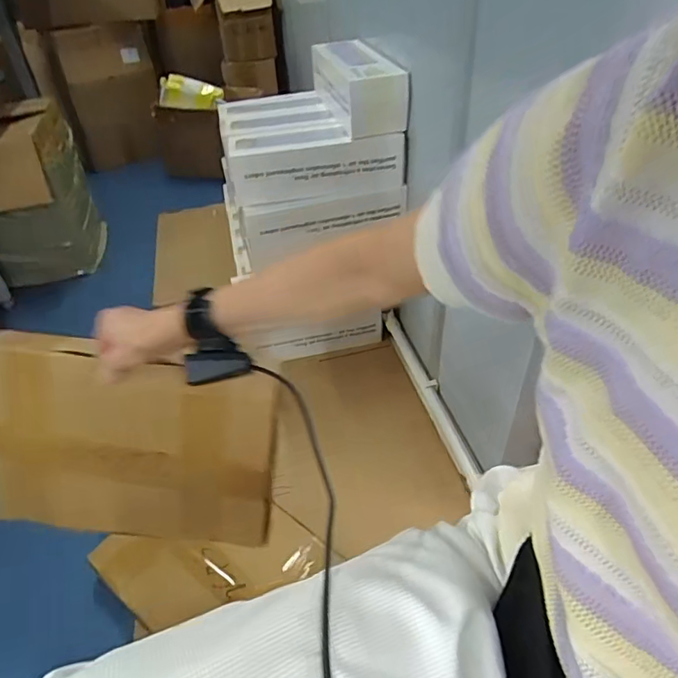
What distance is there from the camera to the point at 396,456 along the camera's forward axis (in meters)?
0.982

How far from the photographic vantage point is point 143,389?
0.591 metres

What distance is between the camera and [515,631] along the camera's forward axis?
380mm

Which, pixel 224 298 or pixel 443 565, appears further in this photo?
pixel 224 298

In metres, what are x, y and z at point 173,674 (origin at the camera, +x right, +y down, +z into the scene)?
(-0.096, 0.195, 0.293)

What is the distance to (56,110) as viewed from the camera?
1496mm

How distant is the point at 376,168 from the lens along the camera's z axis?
992 millimetres

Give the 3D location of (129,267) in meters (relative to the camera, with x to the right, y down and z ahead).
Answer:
(-0.716, -0.245, 1.705)

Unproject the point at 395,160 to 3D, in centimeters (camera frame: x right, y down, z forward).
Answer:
(10.9, -34.9, 99.0)

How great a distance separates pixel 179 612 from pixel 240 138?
863 millimetres

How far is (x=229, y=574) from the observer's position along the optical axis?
30.05 inches

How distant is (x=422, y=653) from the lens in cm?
34.6

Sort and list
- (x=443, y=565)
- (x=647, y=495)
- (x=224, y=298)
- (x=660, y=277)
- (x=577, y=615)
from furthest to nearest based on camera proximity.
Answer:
1. (x=224, y=298)
2. (x=443, y=565)
3. (x=577, y=615)
4. (x=647, y=495)
5. (x=660, y=277)

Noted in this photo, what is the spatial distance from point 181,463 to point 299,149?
61.8 cm

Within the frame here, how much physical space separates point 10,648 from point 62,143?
1.333 m

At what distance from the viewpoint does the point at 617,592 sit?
0.883 feet

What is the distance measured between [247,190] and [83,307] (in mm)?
880

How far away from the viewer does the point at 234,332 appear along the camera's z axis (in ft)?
1.688

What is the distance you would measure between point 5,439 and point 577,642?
24.19 inches

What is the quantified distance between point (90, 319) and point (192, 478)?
1128 millimetres

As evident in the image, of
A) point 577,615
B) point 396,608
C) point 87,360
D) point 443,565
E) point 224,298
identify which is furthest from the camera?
point 87,360

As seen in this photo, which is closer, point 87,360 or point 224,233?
point 87,360

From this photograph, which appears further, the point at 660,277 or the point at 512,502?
the point at 512,502
